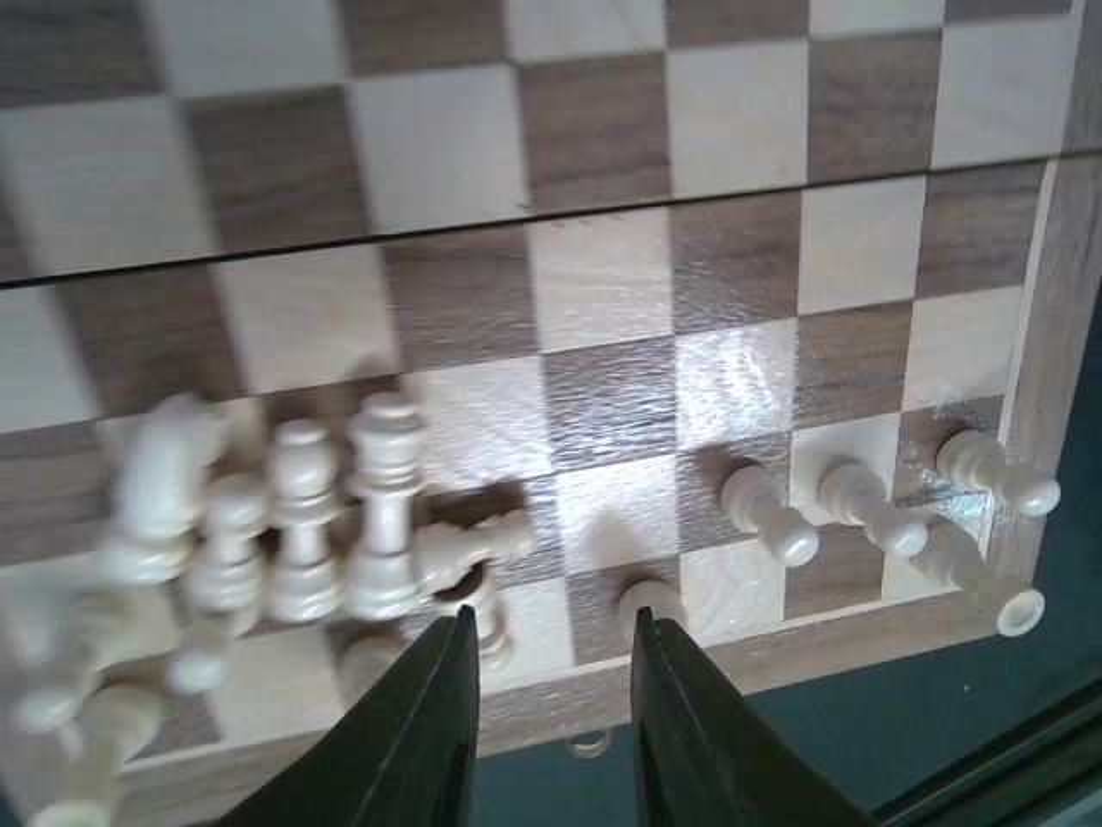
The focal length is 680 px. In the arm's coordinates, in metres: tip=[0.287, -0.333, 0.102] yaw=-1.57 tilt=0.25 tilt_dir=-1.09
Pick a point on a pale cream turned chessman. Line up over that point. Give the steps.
Pale cream turned chessman: pixel (973, 464)
Going straight down, the gripper lands at: (498, 468)
Error right in the image ≈ 0.121 m
Error up in the image ≈ -0.005 m
Image right, in the arm's axes = (cos(yaw), sin(yaw)) = (cos(-1.57), sin(-1.57)) = (0.001, -1.000)
Image up, in the arm's axes = (-sin(yaw), cos(yaw)) = (1.000, 0.001)
Move = error right × image right + error up × image up = 0.121 × (0.001, -1.000) + (-0.005) × (1.000, 0.001) = (-0.005, -0.121) m
New position = tip + move = (0.287, -0.333) + (-0.005, -0.121) = (0.282, -0.454) m
Length of the move = √((-0.005)² + (-0.121)²) = 0.121 m
Lined up before moving (within 0.02 m)? 0.121 ≥ 0.02, so no
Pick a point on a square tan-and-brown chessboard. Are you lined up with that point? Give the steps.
Square tan-and-brown chessboard: pixel (656, 248)
Going straight down, the gripper lands at: (498, 468)
Error right in the image ≈ 0.035 m
Error up in the image ≈ 0.049 m
Image right, in the arm's axes = (cos(yaw), sin(yaw)) = (cos(-1.57), sin(-1.57)) = (0.001, -1.000)
Image up, in the arm's axes = (-sin(yaw), cos(yaw)) = (1.000, 0.001)
Move = error right × image right + error up × image up = 0.035 × (0.001, -1.000) + 0.049 × (1.000, 0.001) = (0.049, -0.035) m
New position = tip + move = (0.287, -0.333) + (0.049, -0.035) = (0.336, -0.368) m
Length of the move = √(0.049² + (-0.035)²) = 0.060 m
Lined up (within 0.02 m)? 0.060 ≥ 0.02, so no
